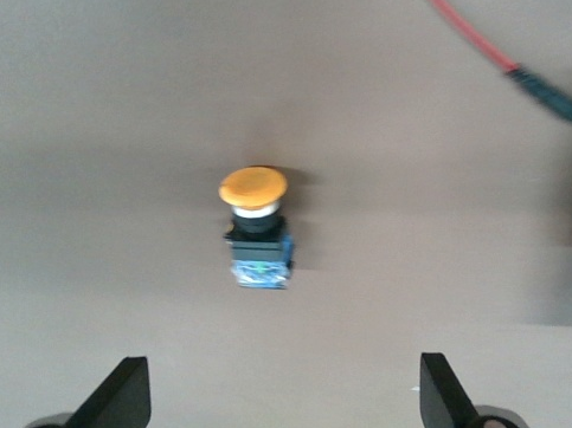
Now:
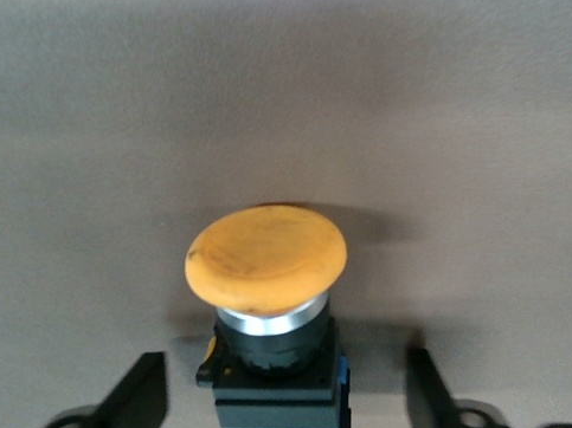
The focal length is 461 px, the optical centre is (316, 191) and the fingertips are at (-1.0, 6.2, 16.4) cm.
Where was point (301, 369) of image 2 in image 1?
[266, 233]
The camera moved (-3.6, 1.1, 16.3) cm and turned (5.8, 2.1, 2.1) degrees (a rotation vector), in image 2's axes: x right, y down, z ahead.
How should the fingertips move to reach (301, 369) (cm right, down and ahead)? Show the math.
In image 1: (266, 233)
Lens distortion: small
With the camera's turn undone = (266, 233) rotated by (-5.8, -2.1, -2.1) degrees = (250, 283)
Parallax in y = 283 - 369 = -86 px
Pixels from centre = 283 - 191 = 92 px
Depth = (focal length · move down - pixels from centre · move ahead) / parallax = (461 · 1.1 - 92 · 16.3) / (-86) = (507.1 - 1499.6) / (-86) = -992.5 / (-86) = 11.5 cm
Right of the camera = (x - centre x) · depth / focal length = (301 - 316) · 11.5 / 461 = -0.4 cm
Down from the camera = (y - centre y) · depth / focal length = (369 - 191) · 11.5 / 461 = 4.4 cm
From the fingertips = (right, down, depth) - fingertips = (-0.4, 4.4, 11.5) - (-1.0, 6.2, 16.4) = (0.6, -1.8, -4.9) cm
Would the fingertips close on that exact spot? no
